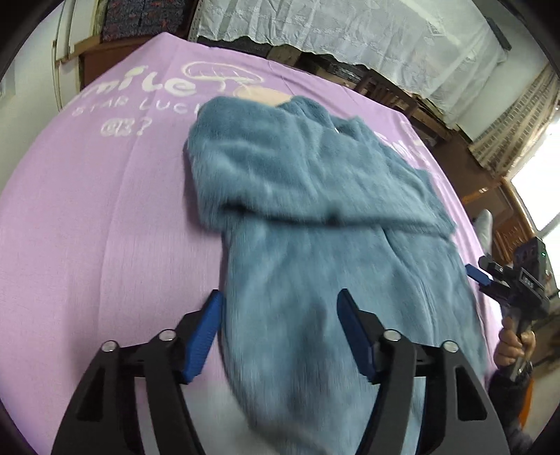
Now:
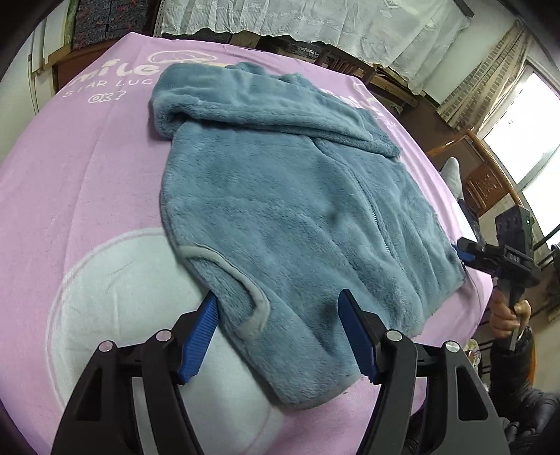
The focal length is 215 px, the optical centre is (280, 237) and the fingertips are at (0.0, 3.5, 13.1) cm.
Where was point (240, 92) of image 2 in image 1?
[310, 158]
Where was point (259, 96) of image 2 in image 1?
[331, 166]
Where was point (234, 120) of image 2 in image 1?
[311, 221]
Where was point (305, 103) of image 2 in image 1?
[378, 177]
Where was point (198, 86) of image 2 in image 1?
[257, 144]
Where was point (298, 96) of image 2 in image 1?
[371, 164]
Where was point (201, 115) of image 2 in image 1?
[271, 215]
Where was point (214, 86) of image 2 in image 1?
[278, 147]
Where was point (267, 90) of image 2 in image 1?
[340, 154]
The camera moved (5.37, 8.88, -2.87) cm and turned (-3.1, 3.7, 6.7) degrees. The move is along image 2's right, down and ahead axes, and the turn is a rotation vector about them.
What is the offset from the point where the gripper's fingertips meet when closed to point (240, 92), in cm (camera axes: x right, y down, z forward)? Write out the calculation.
Same point in image 1: (310, 158)
Lens distortion: too large to triangulate
Estimated depth ≈ 20.4 cm
Right of the camera ≈ -4.6 cm
Down from the camera ≈ -16.8 cm
From the fingertips = (right, down, depth) - fingertips = (-4.6, -16.8, 20.4) - (0.0, 3.5, 13.1) = (-4.6, -20.3, 7.3) cm
If I closed now, would that point be between the fingertips? no
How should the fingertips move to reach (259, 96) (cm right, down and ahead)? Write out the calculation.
Same point in image 1: (331, 166)
Lens distortion: too large to triangulate
Estimated depth ≈ 21.4 cm
Right of the camera ≈ -2.5 cm
Down from the camera ≈ -16.7 cm
From the fingertips = (right, down, depth) - fingertips = (-2.5, -16.7, 21.4) - (0.0, 3.5, 13.1) = (-2.5, -20.2, 8.3) cm
If I closed now, would that point be between the fingertips? no
